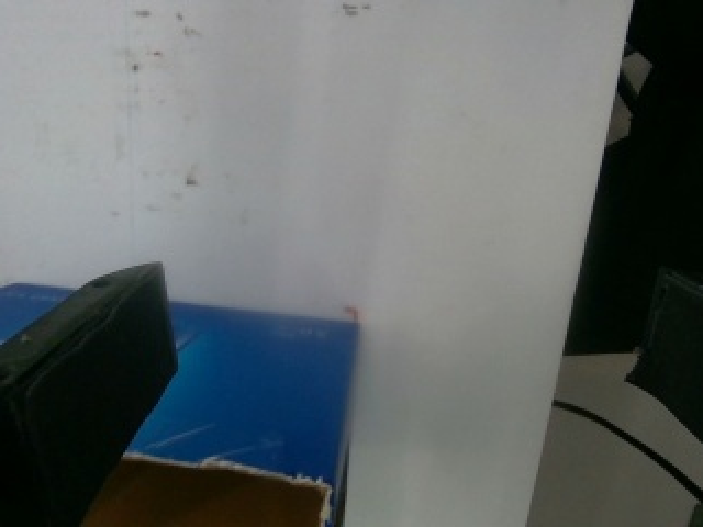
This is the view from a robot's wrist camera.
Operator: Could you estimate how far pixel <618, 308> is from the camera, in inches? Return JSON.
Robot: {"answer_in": 16.5}
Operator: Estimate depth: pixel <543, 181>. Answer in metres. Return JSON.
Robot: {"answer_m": 0.297}
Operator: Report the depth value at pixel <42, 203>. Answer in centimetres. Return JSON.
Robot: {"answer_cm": 32.1}
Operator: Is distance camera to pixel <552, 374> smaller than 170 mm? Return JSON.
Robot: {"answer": false}
